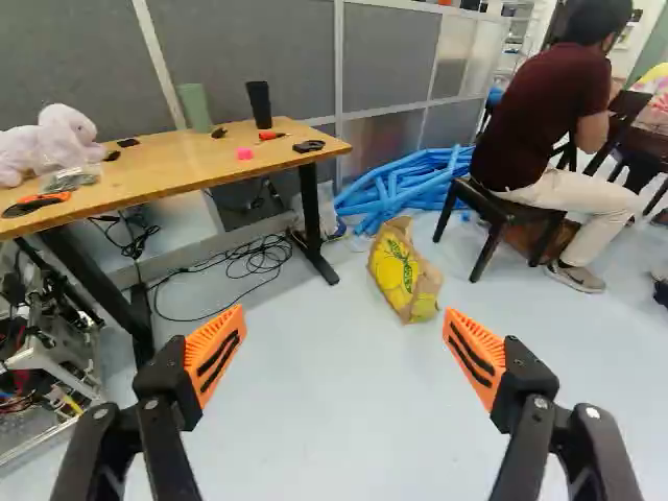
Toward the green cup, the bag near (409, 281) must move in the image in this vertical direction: up.
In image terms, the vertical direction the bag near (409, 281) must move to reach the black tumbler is up.
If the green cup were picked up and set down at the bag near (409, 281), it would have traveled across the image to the right.
